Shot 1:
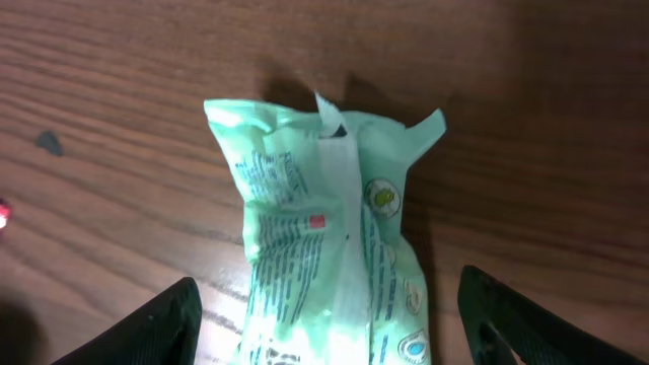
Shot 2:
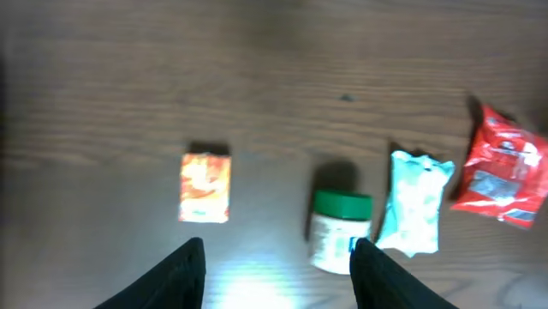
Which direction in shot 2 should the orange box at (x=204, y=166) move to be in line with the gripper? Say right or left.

Right

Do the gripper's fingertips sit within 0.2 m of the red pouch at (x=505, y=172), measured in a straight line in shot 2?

No

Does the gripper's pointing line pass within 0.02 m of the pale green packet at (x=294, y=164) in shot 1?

No

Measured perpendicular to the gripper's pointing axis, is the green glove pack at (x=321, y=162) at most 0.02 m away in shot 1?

No

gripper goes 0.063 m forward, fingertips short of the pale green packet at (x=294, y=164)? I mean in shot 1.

No

